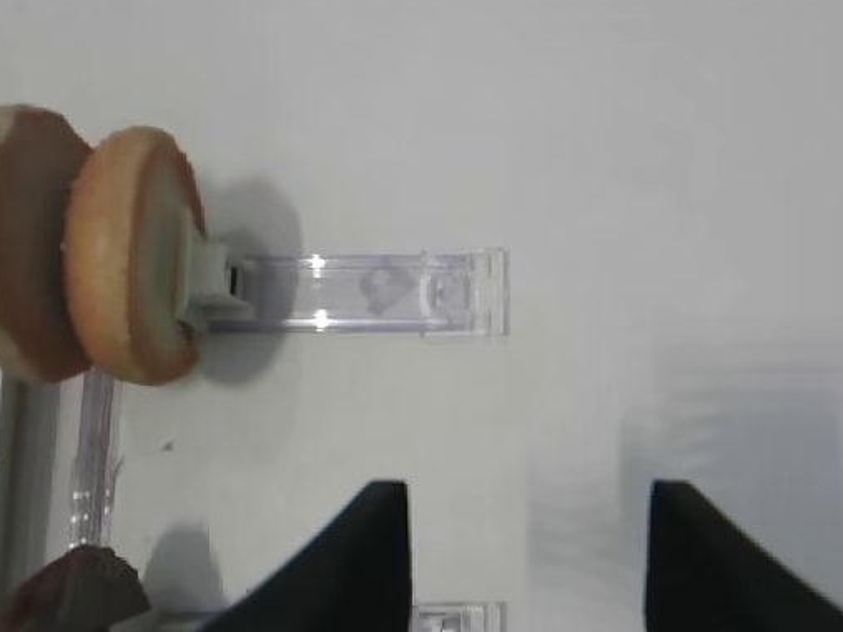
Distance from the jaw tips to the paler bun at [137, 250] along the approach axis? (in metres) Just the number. 0.156
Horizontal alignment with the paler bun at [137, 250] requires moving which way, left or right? left
